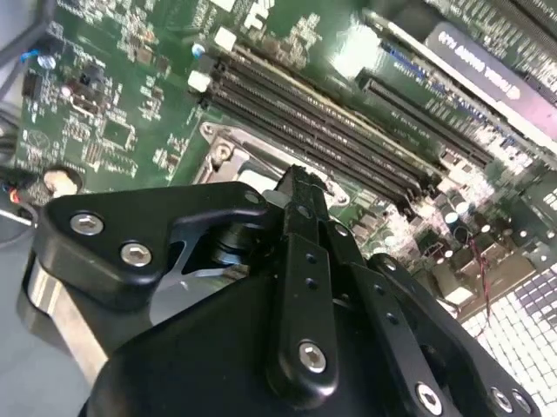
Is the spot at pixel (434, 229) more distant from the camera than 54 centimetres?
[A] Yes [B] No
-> [B] No
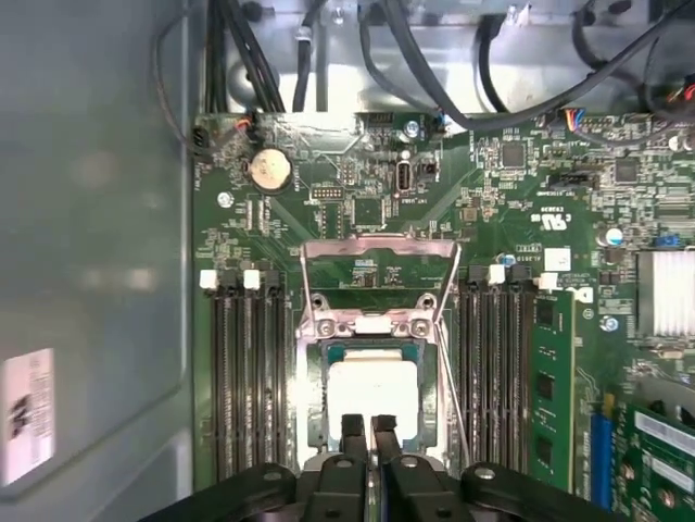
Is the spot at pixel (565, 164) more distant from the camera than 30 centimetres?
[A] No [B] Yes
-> [A] No
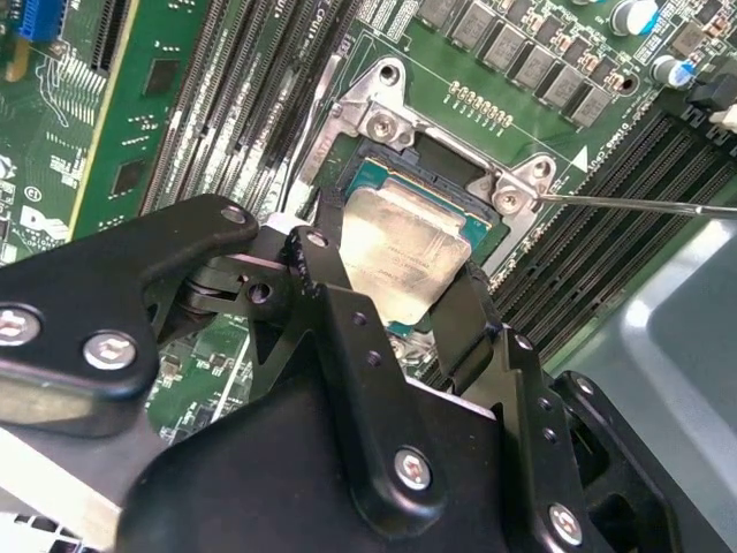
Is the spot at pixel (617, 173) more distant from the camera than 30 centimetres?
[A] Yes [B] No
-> [B] No
